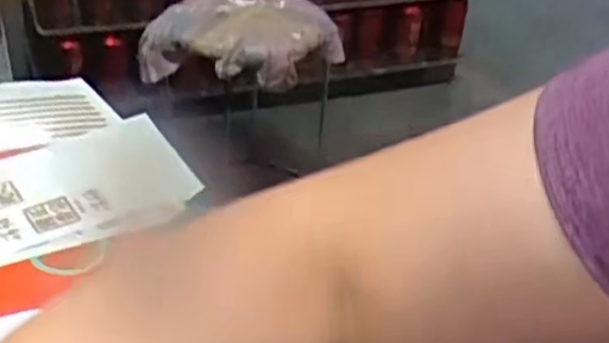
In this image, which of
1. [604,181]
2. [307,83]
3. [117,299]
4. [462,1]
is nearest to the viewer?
[604,181]

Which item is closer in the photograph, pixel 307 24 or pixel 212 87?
pixel 307 24

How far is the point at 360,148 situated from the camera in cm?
298.1

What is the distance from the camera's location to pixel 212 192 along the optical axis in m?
2.600

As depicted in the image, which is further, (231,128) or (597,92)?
(231,128)

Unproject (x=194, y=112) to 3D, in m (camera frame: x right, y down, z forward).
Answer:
(-0.293, -0.157, 2.059)

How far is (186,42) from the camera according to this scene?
1420 mm

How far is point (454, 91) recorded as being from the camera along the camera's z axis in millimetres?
2751

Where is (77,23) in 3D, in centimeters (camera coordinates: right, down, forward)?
(-52.3, -34.3, 176.7)

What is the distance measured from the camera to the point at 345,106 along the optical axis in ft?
8.300

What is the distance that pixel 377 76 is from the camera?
244.9 cm

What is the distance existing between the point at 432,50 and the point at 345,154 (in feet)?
1.636

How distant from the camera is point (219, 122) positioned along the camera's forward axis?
2.208m

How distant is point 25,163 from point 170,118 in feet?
4.785

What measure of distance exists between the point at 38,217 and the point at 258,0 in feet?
3.571

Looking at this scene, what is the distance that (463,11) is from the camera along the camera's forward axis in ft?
8.393

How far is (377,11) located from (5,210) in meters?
1.958

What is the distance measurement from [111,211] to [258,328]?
31.3 centimetres

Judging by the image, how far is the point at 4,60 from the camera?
2.372ft

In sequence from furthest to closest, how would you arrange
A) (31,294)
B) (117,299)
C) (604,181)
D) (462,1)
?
(462,1) → (31,294) → (117,299) → (604,181)

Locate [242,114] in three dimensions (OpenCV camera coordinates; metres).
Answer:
(-0.179, -0.161, 2.217)

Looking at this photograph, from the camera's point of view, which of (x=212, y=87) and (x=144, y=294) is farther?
(x=212, y=87)
